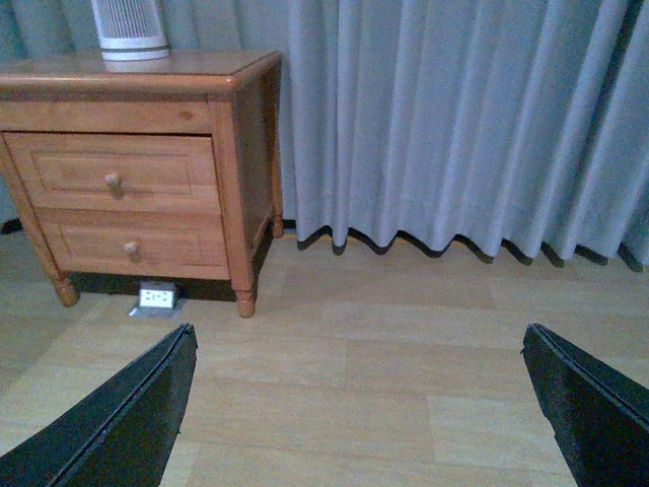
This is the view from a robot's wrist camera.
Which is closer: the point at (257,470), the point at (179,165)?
The point at (257,470).
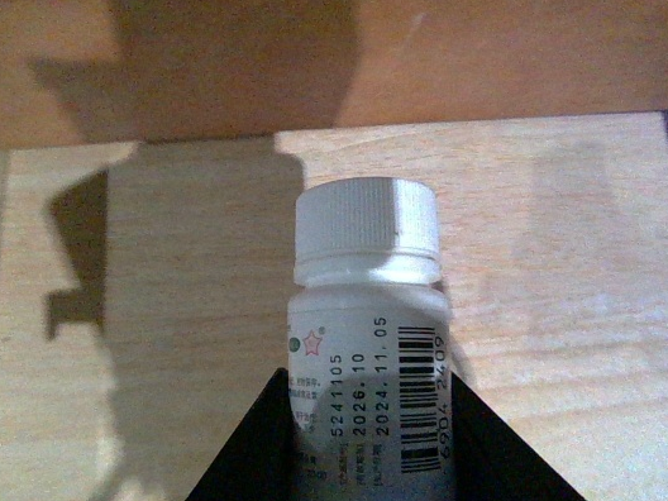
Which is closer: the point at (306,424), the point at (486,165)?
The point at (306,424).
